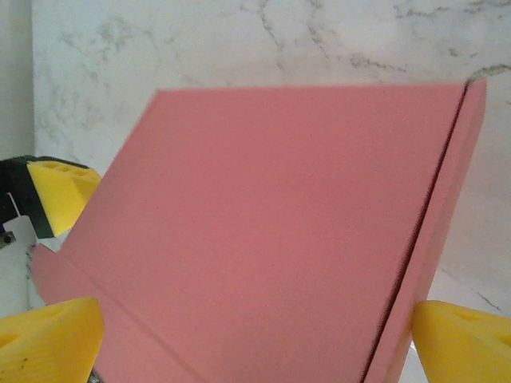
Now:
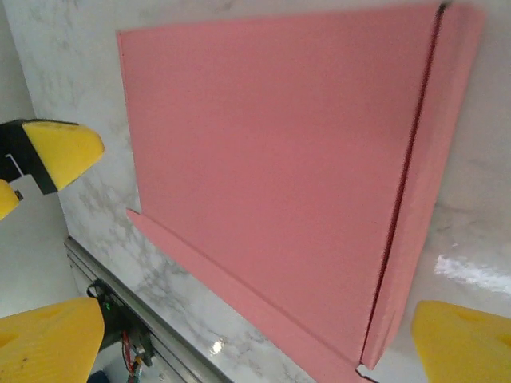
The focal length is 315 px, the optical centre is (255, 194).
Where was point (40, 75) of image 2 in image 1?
[53, 89]
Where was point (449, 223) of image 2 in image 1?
hidden
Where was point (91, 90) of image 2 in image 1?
[111, 120]
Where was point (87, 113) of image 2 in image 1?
[99, 138]
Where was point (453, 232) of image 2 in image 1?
hidden
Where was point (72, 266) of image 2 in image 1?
[29, 277]
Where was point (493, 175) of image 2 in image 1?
[458, 284]
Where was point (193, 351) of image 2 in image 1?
out of view
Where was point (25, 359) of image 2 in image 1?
on the gripper
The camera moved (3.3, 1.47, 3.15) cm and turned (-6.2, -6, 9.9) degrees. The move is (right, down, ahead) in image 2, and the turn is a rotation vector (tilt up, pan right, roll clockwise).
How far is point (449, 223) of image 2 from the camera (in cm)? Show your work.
Match in image 1: hidden, so can't triangulate
Depth by eye ≈ 11.6 cm
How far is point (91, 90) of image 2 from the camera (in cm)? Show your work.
Match in image 1: (111, 120)
Lens distortion: small
With the camera's turn undone = (111, 120) rotated by (6.2, 6, -9.9) degrees = (133, 110)
Parallax in x = 133 - 91 = 42 px
Pixels from centre = 133 - 255 = -122 px
Depth = (focal length × move right - pixels from centre × move ahead) / parallax = (315 × 3.3 - (-122) × 3.15) / 42 = (1039.5 - (-384.3)) / 42 = 1423.8 / 42 = 33.9 cm
